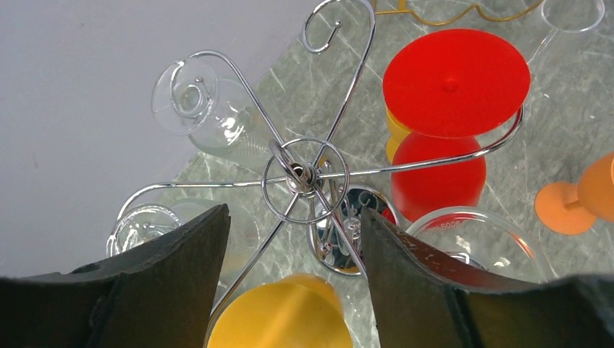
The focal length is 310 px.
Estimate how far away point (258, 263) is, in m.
0.52
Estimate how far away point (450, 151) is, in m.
0.23
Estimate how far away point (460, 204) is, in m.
0.25
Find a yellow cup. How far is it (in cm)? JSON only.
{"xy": [284, 315], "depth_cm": 16.2}
